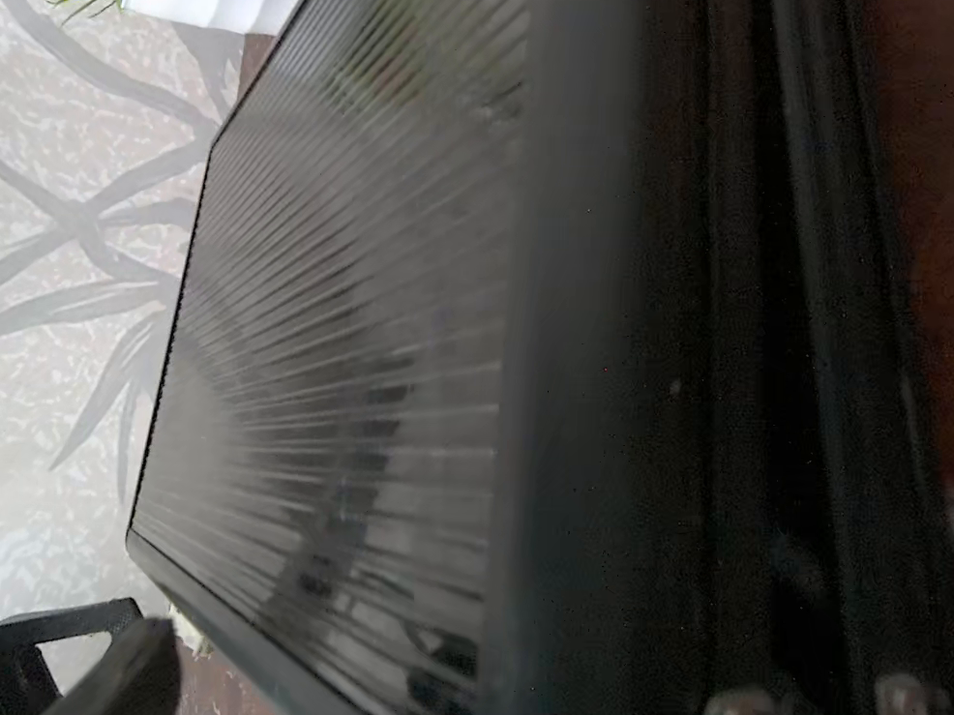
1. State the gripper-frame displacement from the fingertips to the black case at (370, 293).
1.3 centimeters to the left, 2.0 centimeters up, 6.5 centimeters forward
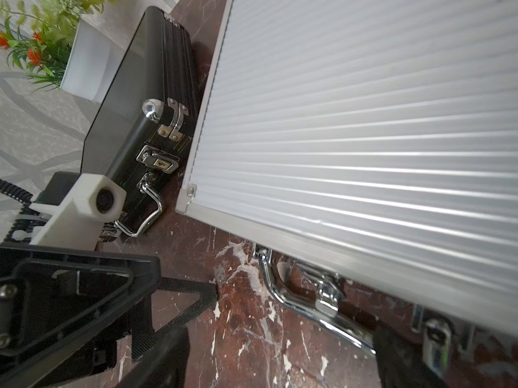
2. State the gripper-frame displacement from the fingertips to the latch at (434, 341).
7.0 centimeters to the right, 0.9 centimeters down, 0.6 centimeters forward
